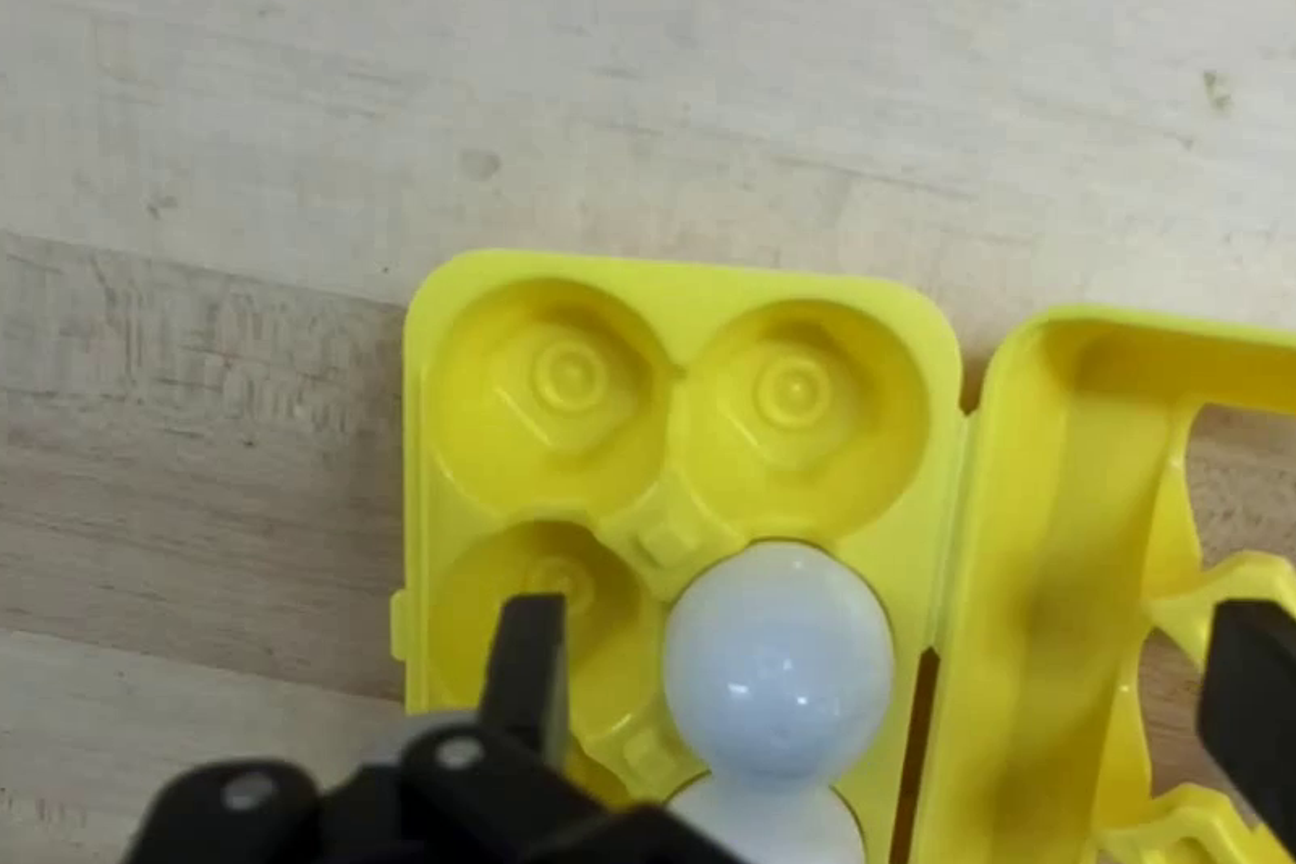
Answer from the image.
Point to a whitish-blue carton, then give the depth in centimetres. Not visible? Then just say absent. absent
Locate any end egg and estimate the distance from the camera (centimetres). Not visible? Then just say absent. (779, 664), 21.2 cm
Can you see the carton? yes
